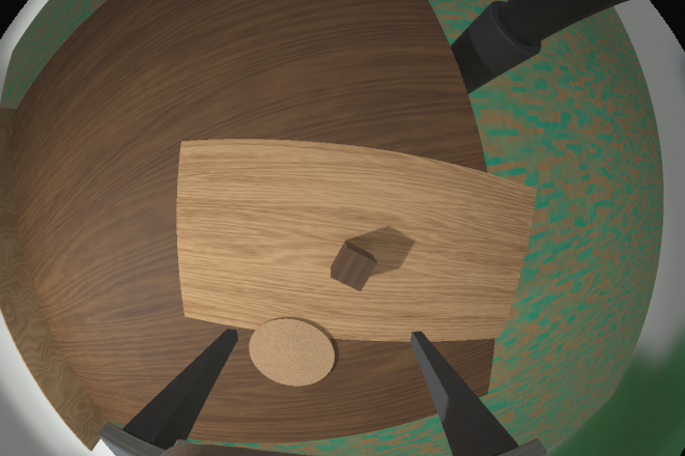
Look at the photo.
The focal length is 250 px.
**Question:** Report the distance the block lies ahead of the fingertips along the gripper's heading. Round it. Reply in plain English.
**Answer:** About 12 cm.

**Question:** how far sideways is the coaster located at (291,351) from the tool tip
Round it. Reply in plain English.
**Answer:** Best guess: 5 cm to the left.

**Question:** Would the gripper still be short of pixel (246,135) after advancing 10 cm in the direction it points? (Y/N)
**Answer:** Y.

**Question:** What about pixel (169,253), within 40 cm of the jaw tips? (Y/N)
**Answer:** Y.

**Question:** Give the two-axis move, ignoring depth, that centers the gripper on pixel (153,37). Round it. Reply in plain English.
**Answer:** Shift 23 cm to the left and 29 cm up.

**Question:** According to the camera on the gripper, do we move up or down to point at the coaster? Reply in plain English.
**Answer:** Head down to aim at the coaster.

